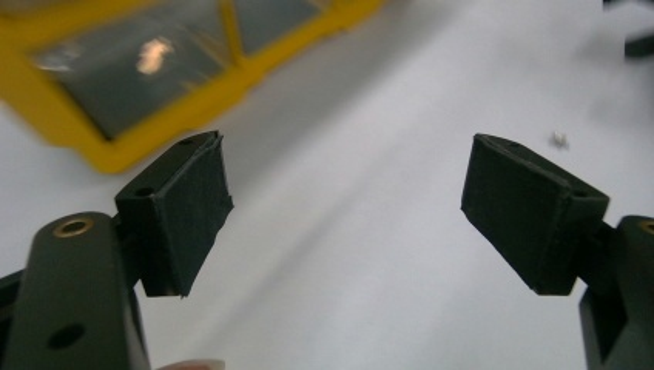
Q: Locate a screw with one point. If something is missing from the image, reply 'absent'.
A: 559,139
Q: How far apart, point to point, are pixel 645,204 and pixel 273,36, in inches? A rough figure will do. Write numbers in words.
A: thirteen inches
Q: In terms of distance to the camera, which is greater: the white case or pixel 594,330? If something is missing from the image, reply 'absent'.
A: absent
